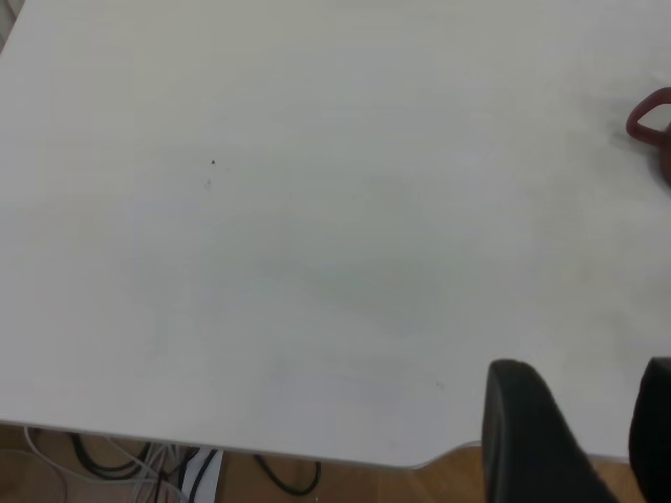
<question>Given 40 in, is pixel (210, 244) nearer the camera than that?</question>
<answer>Yes</answer>
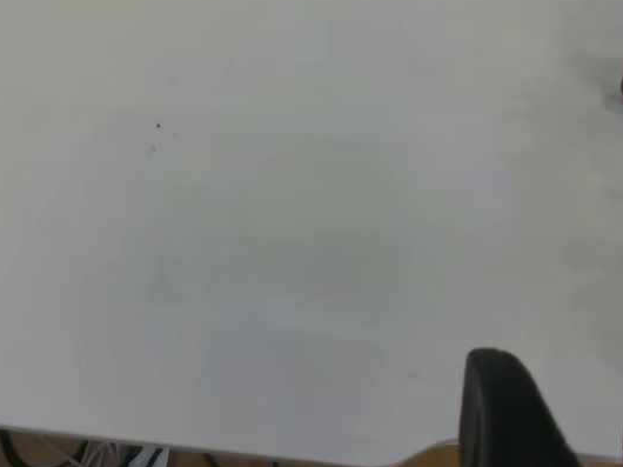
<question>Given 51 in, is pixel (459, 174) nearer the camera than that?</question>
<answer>Yes</answer>
